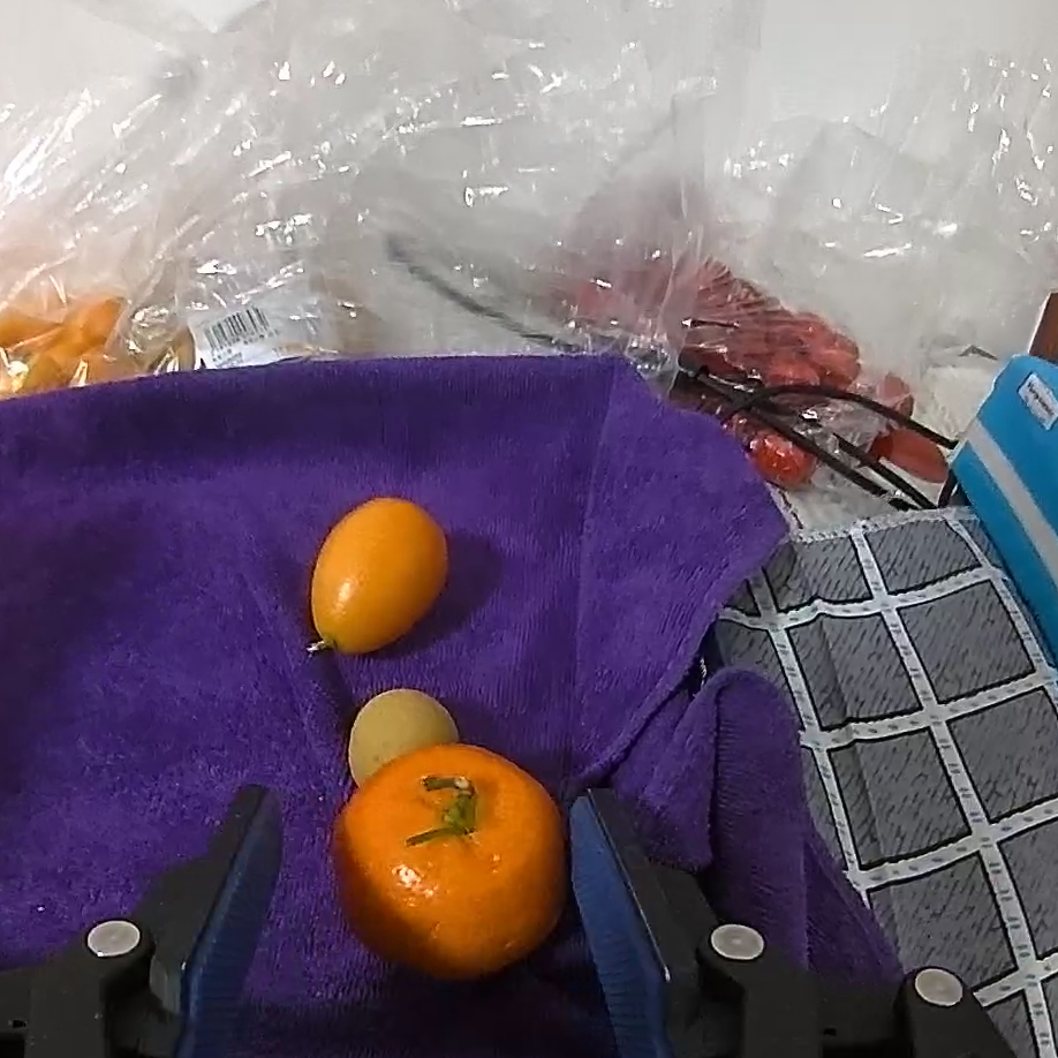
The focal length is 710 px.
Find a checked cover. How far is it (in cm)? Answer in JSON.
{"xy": [930, 705], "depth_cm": 16.0}
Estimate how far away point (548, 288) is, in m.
0.22
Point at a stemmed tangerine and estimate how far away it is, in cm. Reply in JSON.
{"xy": [452, 861], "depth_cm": 10.6}
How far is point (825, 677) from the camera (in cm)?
17.3
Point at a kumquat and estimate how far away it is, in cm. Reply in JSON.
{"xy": [376, 573], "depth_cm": 17.1}
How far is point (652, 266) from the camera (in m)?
0.20
